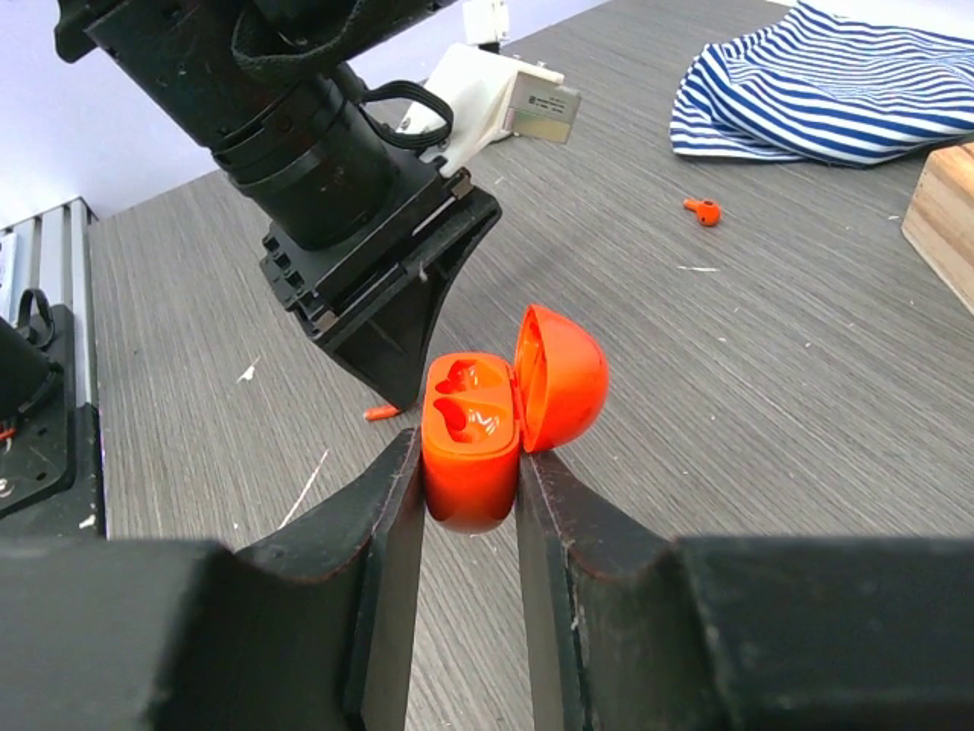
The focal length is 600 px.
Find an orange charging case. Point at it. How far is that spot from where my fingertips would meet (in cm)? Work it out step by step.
Where the fingertips would meet: pixel (470, 444), depth ≈ 14.9 cm
Orange charging case: pixel (489, 410), depth ≈ 12.8 cm
Ahead = object depth - fingertip depth = 12.8 - 14.9 = -2.1 cm
Right of the fingertips ≈ 0.4 cm
Down from the fingertips ≈ -1.0 cm
Distance = √(ahead² + right² + down²) = √((-2.1)² + 0.4² + (-1.0)²) = 2.4 cm
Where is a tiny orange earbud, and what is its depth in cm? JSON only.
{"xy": [708, 212], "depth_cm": 38.5}
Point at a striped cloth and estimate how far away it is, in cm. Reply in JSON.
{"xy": [824, 87], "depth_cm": 42.3}
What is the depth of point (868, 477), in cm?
25.8
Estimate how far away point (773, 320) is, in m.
0.33
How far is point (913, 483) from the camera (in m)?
0.25
